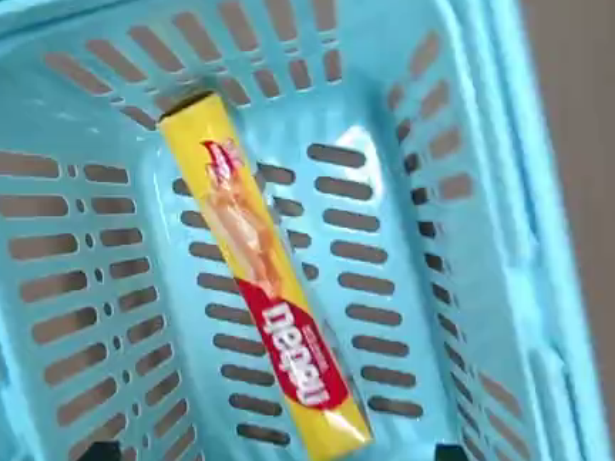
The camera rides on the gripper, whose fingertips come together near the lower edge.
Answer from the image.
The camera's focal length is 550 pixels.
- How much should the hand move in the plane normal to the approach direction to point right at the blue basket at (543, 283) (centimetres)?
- right: 9.1 centimetres, up: 4.2 centimetres
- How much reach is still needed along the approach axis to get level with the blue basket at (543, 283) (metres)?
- 0.048 metres
